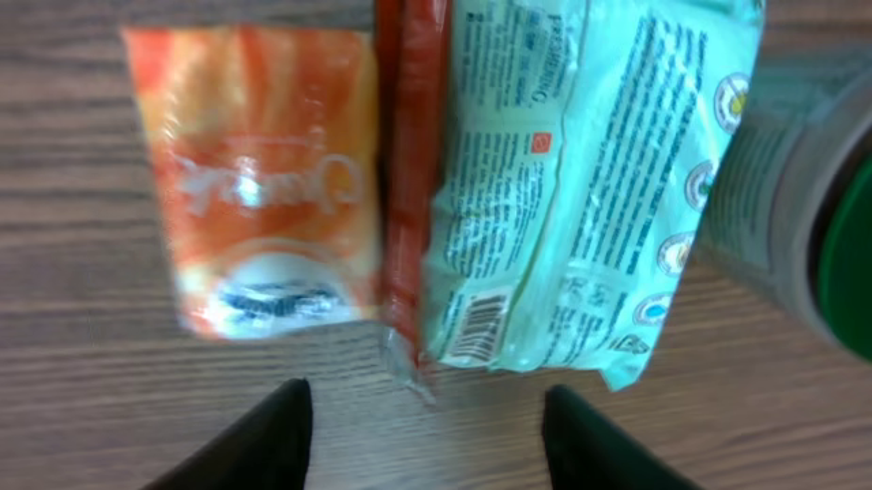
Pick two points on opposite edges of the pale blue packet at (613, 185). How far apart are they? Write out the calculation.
Physical size ≈ 6.3 cm
Edges: (445, 167), (707, 196)
Size in the image = √((707 − 445)² + (196 − 167)²) = 264 px
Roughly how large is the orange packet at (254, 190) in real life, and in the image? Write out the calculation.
Physical size ≈ 7.5 cm
Edges: (250, 27), (259, 337)
Size in the image = √((259 − 250)² + (337 − 27)²) = 310 px
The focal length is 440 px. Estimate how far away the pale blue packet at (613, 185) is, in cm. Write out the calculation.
Depth = focal length × physical size ÷ size in the image = 440 × 6.3 ÷ 264 = 10.5 cm
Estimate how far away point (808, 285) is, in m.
0.090
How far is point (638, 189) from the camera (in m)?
0.107
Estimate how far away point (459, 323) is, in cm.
12.7
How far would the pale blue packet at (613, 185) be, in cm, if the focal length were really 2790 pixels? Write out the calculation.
Depth = focal length × physical size ÷ size in the image = 2790 × 6.3 ÷ 264 = 66.6 cm
